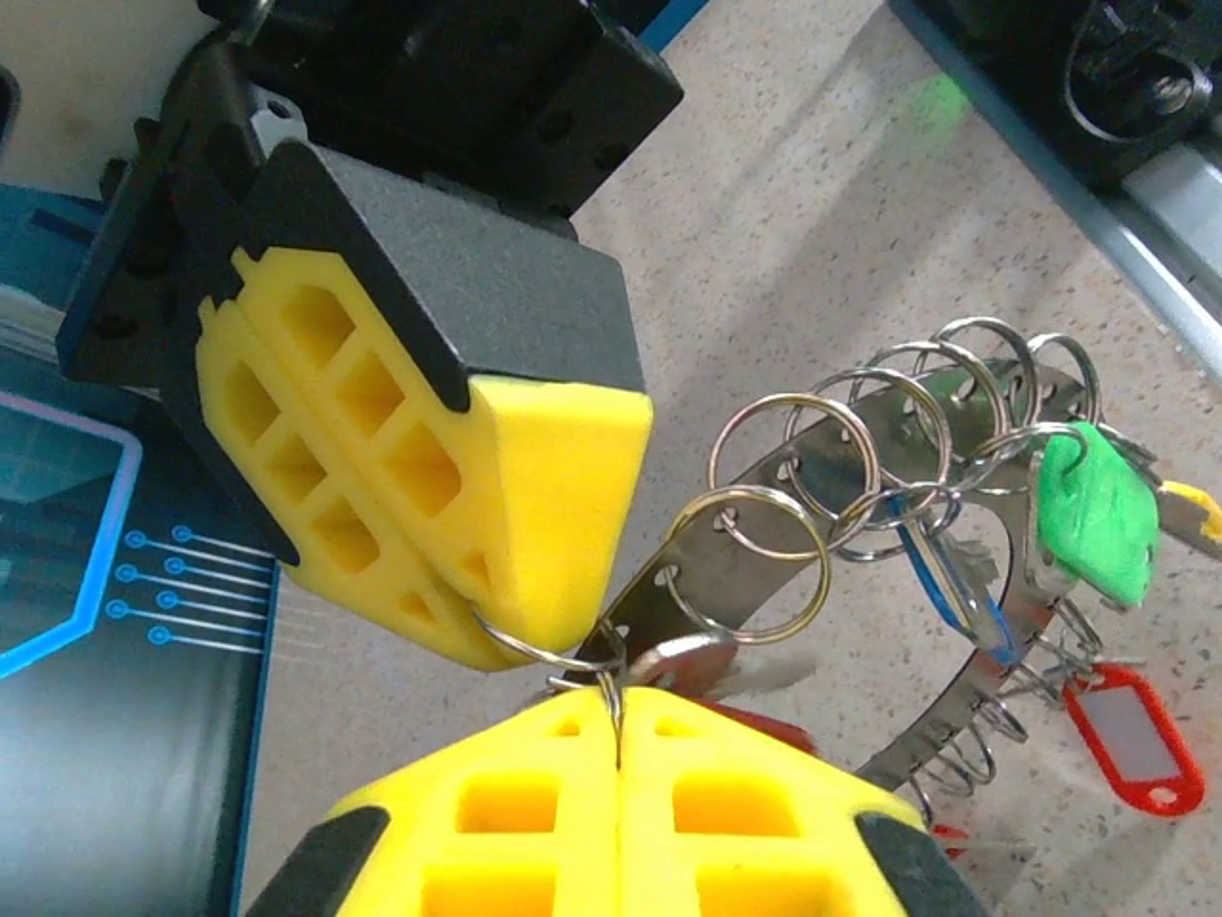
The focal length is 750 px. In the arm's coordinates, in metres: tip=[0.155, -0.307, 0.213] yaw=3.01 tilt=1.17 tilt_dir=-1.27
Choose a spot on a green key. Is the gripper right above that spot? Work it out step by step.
Green key: pixel (1096, 516)
Going straight down, the gripper lands at: (1109, 820)
Offset right in the picture ≈ 0.047 m
Offset up in the picture ≈ 0.035 m
Picture right, in the arm's axes = (cos(yaw), sin(yaw)) = (cos(3.01), sin(3.01)) = (-0.991, 0.131)
Picture up, in the arm's axes = (-sin(yaw), cos(yaw)) = (-0.131, -0.991)
Move = offset right × picture right + offset up × picture up = 0.047 × (-0.991, 0.131) + 0.035 × (-0.131, -0.991) = (-0.051, -0.029) m
Goal = tip + move = (0.155, -0.307) + (-0.051, -0.029) = (0.104, -0.336) m
Length of the move = √((-0.051)² + (-0.029)²) = 0.059 m
Lined up (within 0.02 m)? 0.059 ≥ 0.02, so no
